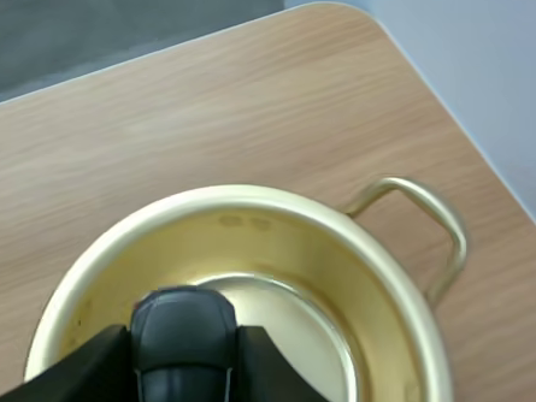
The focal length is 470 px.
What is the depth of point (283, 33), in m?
0.356
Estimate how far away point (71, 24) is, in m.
1.410
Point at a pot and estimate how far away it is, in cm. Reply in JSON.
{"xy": [300, 270], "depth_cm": 23.2}
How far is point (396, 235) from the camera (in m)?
0.280
